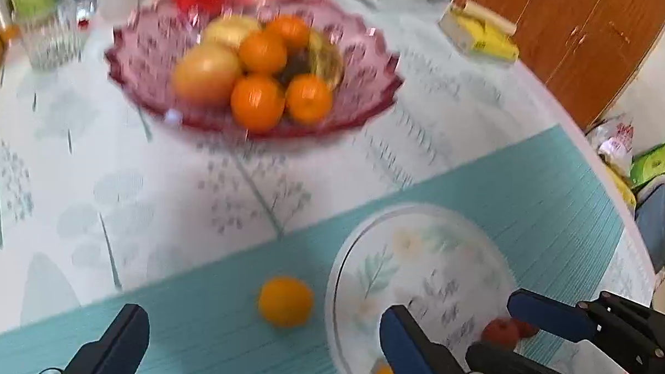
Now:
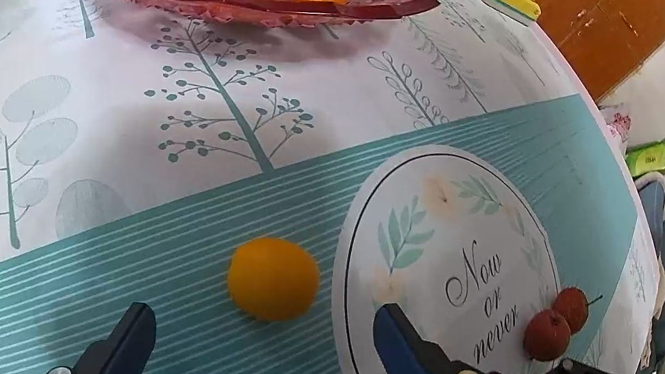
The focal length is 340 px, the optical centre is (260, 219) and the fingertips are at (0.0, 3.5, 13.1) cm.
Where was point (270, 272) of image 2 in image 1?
[284, 298]
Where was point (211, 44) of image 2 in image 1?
[239, 144]
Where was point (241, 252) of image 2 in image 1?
[266, 285]
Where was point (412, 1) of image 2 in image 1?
[377, 103]
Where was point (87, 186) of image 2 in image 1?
[166, 249]
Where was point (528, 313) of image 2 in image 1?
[485, 322]
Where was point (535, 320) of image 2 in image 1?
[488, 326]
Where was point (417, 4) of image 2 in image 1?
[380, 107]
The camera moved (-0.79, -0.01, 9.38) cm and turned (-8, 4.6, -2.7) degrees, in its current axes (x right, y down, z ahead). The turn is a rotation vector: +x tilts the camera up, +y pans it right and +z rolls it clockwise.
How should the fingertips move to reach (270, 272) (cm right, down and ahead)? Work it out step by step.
Same point in image 1: (284, 298)
Lens distortion: small
Corrected for the turn = (284, 298) rotated by (8, -4.6, 2.7) degrees = (254, 249)
Shift in y = 249 - 272 = -23 px
Pixels from centre = 249 - 219 = 30 px
Depth = (focal length * move down - pixels from centre * move ahead) / shift = (340 * (-0.01) - 30 * 9.38) / (-23) = (-3.4 - 281.4) / (-23) = -284.8 / (-23) = 12.4 cm
Right of the camera = (x - centre x) * depth / focal length = (270 - 260) * 12.4 / 340 = 0.4 cm
Down from the camera = (y - centre y) * depth / focal length = (272 - 219) * 12.4 / 340 = 1.9 cm
Offset = (right, down, depth) - fingertips = (0.4, 1.9, 12.4) - (0.0, 3.5, 13.1) = (0.4, -1.6, -0.7) cm
Between the fingers? maybe
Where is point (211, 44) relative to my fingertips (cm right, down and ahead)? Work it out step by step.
Same point in image 1: (239, 144)
Lens distortion: too large to triangulate
Depth by eye ≈ 19.2 cm
Right of the camera ≈ -3.0 cm
Down from the camera ≈ -11.0 cm
Offset = (right, down, depth) - fingertips = (-3.0, -11.0, 19.2) - (0.0, 3.5, 13.1) = (-3.0, -14.5, 6.1) cm
Between the fingers? no
